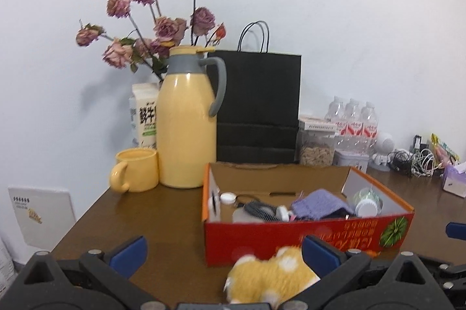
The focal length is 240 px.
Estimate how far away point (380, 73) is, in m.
0.671
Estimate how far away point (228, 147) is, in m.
0.657
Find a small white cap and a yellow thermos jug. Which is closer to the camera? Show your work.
Small white cap: pixel (366, 208), depth ≈ 36.1 cm
Yellow thermos jug: pixel (187, 107), depth ≈ 48.2 cm
Depths: 36.1 < 48.2
Answer: small white cap
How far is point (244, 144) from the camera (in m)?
0.656
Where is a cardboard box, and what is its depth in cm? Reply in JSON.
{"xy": [277, 185], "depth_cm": 50.9}
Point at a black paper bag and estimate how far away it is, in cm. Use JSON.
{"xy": [258, 122], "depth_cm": 63.6}
